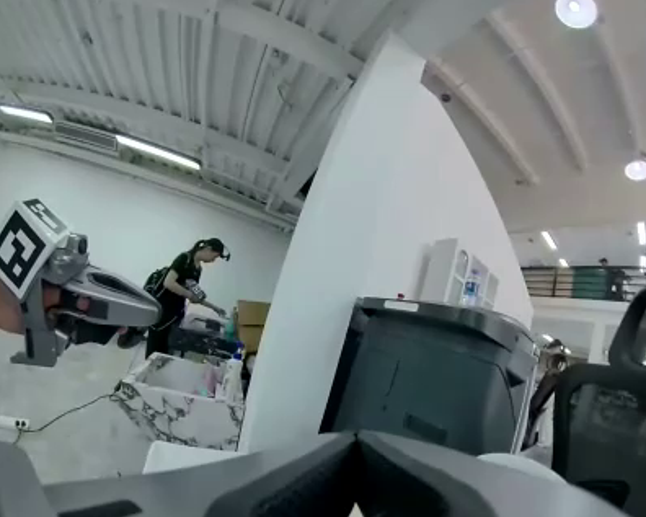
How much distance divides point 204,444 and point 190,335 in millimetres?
1070

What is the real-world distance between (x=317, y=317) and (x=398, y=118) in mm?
911

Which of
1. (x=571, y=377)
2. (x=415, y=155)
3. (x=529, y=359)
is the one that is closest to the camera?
(x=571, y=377)

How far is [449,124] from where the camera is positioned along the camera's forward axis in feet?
8.492

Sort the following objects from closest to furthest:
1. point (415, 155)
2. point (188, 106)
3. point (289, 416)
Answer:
point (289, 416)
point (415, 155)
point (188, 106)

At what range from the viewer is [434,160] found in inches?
92.25

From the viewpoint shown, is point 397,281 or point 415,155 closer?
point 397,281

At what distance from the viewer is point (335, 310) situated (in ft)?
2.692

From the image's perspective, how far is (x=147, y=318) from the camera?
240 mm

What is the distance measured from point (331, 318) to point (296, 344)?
0.491 feet

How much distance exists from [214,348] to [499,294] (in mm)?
3201

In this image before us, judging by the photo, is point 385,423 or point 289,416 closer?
point 385,423

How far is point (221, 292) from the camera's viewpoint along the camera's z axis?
3.976 meters

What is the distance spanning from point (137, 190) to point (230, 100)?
256.9cm

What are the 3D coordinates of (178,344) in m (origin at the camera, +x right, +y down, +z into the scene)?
(-1.066, 0.581, 1.610)

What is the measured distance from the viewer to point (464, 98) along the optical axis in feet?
13.668

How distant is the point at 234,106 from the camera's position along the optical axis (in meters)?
2.402

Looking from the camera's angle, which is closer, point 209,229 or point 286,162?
point 286,162

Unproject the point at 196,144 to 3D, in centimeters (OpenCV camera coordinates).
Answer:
(-152.0, -140.9, 284.2)

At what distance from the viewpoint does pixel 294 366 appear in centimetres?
74.3

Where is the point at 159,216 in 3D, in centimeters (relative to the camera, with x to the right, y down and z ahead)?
(-267.5, -77.5, 380.6)

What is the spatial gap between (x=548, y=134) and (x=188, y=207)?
7326mm

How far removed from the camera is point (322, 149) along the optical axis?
233.3cm
